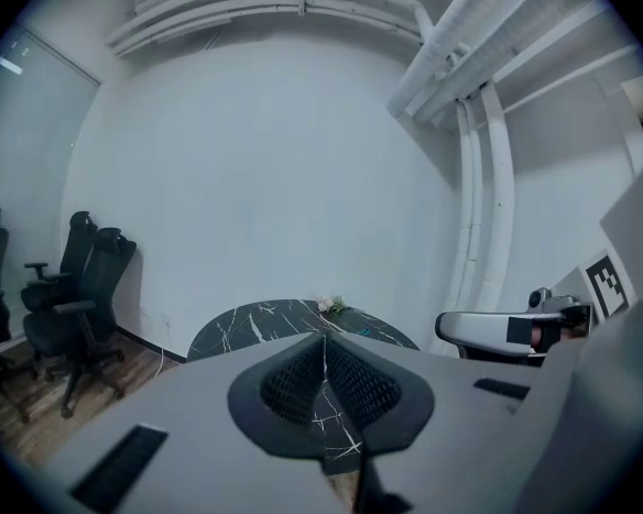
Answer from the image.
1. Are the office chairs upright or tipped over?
The office chairs are upright.
2. Distance of the table located at (262, 320) from the lens? Answer in a sentence.
The z-distance from the camera to the table located at (262, 320) is 65.7 cm.
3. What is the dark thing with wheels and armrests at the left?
It is a black office chair.
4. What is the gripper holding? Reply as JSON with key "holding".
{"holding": null}
5. What distance separates the table located at (262, 320) from pixel (369, 240)? Answer in a sentence.
The distance from the table located at (262, 320) to pixel (369, 240) is 72.0 cm.
